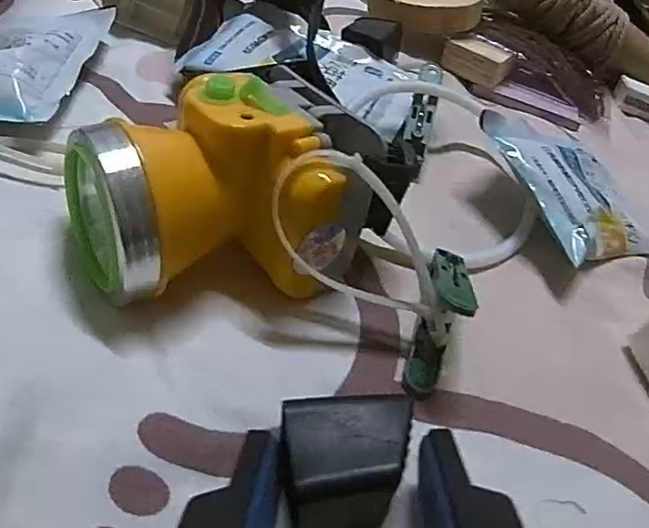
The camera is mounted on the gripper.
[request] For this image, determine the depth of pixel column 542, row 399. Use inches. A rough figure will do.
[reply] 6 in
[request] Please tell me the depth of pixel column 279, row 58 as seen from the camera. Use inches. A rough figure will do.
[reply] 9 in
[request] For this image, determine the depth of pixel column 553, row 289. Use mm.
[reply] 183 mm
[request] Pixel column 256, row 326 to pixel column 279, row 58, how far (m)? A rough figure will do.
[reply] 0.13 m
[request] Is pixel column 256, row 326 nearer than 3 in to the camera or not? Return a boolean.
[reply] false
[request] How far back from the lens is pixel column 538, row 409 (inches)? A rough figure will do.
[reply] 6 in
